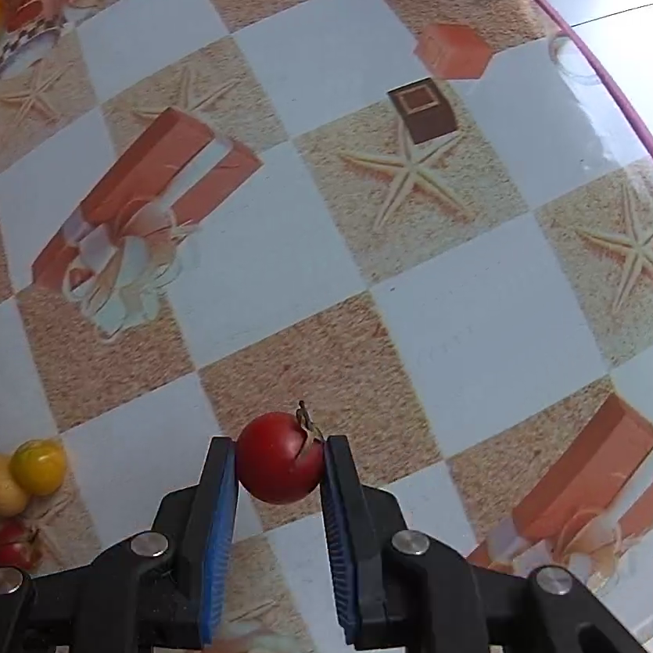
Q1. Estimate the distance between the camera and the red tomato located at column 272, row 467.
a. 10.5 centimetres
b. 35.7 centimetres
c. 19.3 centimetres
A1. a.

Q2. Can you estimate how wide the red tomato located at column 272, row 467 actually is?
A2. 2.2 centimetres

